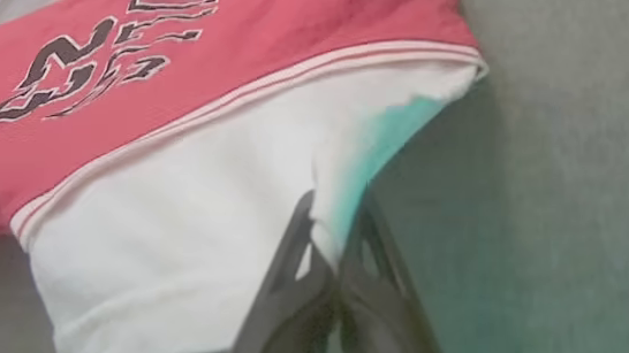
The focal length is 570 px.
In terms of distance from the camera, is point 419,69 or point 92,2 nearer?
point 419,69

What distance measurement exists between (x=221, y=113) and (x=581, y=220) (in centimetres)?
11.7

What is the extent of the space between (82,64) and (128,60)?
0.157 ft

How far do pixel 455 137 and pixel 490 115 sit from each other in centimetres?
1.5

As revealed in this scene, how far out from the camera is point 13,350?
22.7 centimetres

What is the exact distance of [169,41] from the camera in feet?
0.96

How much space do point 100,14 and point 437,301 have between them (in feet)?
0.99

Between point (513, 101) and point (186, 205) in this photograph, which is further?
point (513, 101)

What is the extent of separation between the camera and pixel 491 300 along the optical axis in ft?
0.54

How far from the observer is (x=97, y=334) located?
0.15 meters

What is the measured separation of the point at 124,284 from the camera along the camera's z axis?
0.16m

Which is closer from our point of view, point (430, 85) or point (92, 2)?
point (430, 85)

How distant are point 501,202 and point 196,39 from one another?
0.17m

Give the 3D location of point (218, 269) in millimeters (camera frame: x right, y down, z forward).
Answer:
(-25, 24, 148)

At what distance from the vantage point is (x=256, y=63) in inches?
8.72

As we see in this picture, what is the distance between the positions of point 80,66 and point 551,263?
0.28 meters

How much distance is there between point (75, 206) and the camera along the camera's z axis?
0.17 m

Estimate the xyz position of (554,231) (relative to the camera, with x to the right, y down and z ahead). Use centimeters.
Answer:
(7.2, 1.7, 16.9)

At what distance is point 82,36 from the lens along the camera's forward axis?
362mm

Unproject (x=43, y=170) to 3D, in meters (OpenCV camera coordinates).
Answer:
(-0.103, -0.002, 0.219)

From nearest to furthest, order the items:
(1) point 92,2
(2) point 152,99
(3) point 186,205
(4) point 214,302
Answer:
(4) point 214,302, (3) point 186,205, (2) point 152,99, (1) point 92,2

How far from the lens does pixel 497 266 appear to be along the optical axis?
169mm

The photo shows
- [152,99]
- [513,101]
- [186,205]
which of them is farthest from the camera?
[152,99]
